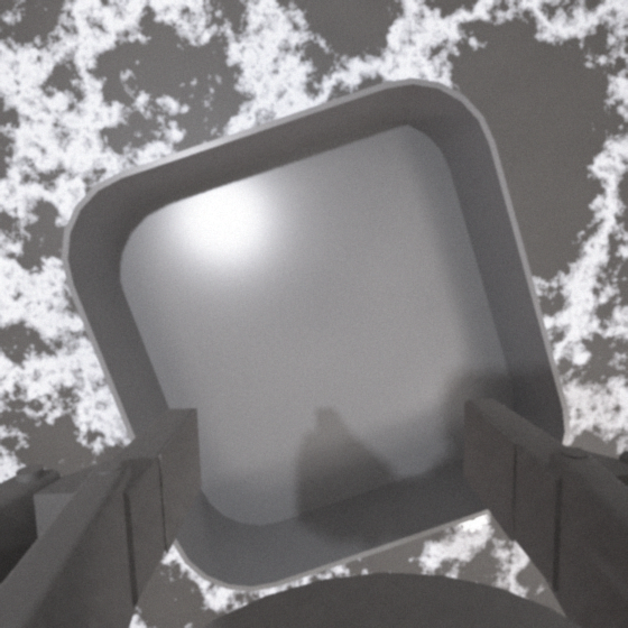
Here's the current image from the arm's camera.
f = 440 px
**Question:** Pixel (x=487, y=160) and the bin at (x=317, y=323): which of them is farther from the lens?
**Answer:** The bin at (x=317, y=323)

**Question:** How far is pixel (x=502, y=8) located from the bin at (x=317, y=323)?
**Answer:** About 25.5 centimetres

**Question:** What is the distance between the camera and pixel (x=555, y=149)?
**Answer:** About 31.9 centimetres

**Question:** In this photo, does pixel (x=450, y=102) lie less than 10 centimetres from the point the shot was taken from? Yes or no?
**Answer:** No

